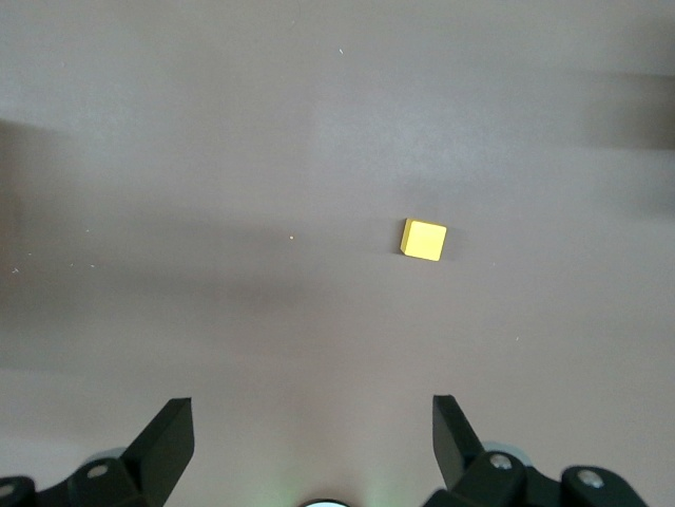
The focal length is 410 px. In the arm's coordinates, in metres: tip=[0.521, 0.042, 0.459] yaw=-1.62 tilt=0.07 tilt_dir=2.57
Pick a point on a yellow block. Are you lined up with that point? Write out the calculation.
Yellow block: at (423, 237)
Going straight down, the gripper lands at: (340, 241)
Offset right in the image ≈ 0.117 m
Offset up in the image ≈ 0.013 m
Image right, in the arm's axes = (cos(yaw), sin(yaw)) = (cos(-1.62), sin(-1.62)) = (-0.049, -0.999)
Image up, in the arm's axes = (-sin(yaw), cos(yaw)) = (0.999, -0.049)
Move = offset right × image right + offset up × image up = 0.117 × (-0.049, -0.999) + 0.013 × (0.999, -0.049) = (0.007, -0.118) m
Target = tip + move = (0.521, 0.042) + (0.007, -0.118) = (0.528, -0.076) m
Length of the move = √(0.007² + (-0.118)²) = 0.118 m
Lined up (within 0.02 m)? 0.118 ≥ 0.02, so no
